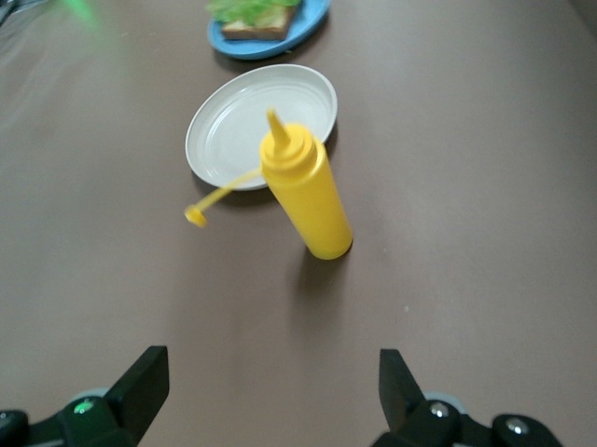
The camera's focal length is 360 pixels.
> How much approach distance remains between the fingertips and the yellow bottle at (295,165)? Use a full sentence.
In the gripper's forward direction, the gap from the tips to the yellow bottle at (295,165) measures 0.078 m.
> What planar move lines the claw up with the yellow bottle at (295,165), no forward motion? Use a full sentence.
For a straight-on approach to the yellow bottle at (295,165), shift the end effector 0.008 m to the right and 0.090 m up.
